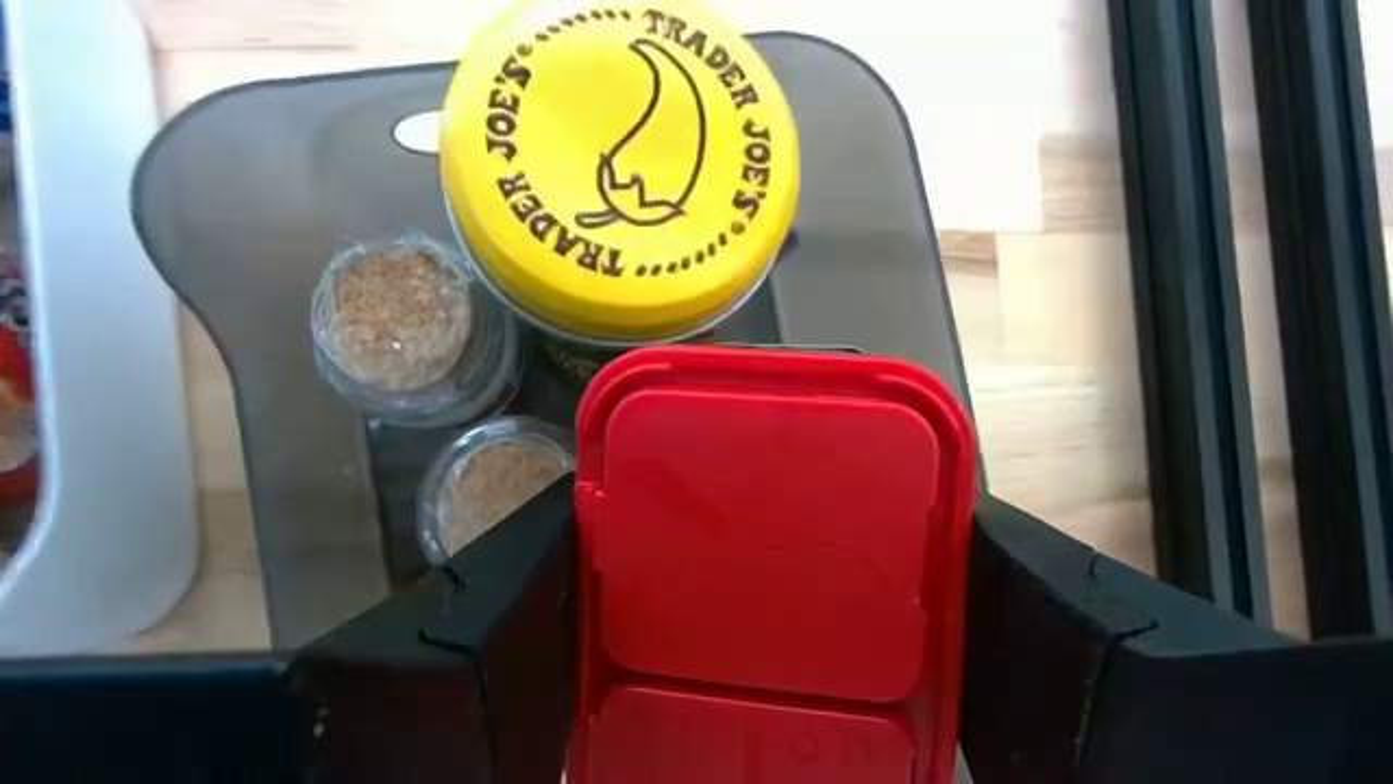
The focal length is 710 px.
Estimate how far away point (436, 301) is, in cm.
12.6
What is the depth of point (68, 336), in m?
0.141
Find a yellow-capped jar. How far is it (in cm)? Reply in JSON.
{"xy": [621, 133], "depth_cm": 9.3}
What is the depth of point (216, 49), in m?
0.199
